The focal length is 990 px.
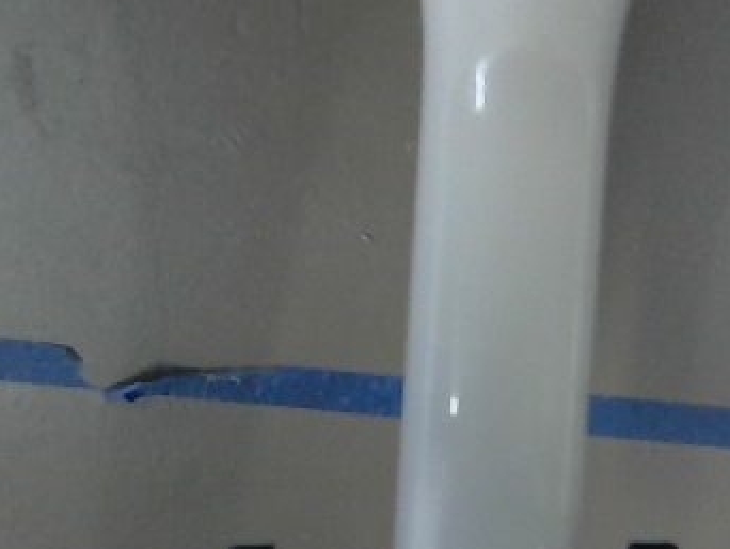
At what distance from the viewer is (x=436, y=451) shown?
5.12 inches

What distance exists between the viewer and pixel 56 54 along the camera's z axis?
175 millimetres

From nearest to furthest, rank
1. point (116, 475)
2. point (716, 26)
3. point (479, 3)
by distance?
point (479, 3), point (716, 26), point (116, 475)

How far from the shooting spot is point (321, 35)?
6.76 inches

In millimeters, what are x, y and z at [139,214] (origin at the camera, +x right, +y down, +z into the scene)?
(-43, -11, 188)

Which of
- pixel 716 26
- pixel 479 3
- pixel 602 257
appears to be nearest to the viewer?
pixel 479 3

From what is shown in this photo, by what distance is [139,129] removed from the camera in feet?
0.592

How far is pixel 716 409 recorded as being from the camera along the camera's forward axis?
0.204 m

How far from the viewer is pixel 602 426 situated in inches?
8.14

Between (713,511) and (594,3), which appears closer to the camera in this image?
(594,3)

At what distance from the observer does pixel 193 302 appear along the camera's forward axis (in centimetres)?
19.6

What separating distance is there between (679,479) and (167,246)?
118mm

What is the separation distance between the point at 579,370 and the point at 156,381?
103mm

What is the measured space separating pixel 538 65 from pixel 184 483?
0.133 meters

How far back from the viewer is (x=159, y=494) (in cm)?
21.7

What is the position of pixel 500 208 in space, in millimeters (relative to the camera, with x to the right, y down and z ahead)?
(17, -8, 125)

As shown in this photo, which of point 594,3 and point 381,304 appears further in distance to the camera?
point 381,304

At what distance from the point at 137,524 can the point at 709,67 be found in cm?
15.2

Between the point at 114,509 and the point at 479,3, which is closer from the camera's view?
the point at 479,3

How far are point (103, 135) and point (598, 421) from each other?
0.376 ft

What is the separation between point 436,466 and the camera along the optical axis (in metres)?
0.130

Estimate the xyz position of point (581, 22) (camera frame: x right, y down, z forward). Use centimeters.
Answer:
(2.7, -3.1, 12.0)

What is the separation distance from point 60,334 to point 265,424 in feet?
0.149
